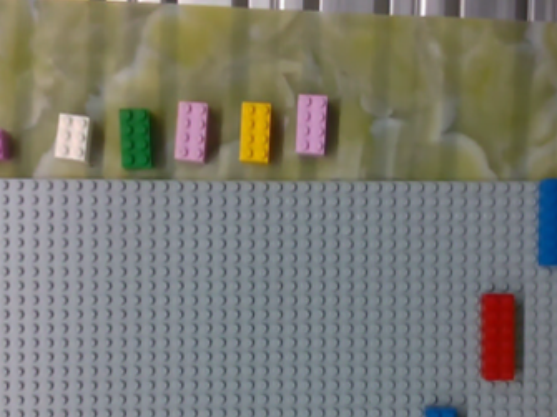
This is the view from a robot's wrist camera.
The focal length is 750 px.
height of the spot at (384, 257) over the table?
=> 0.000 metres.
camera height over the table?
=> 0.423 metres.
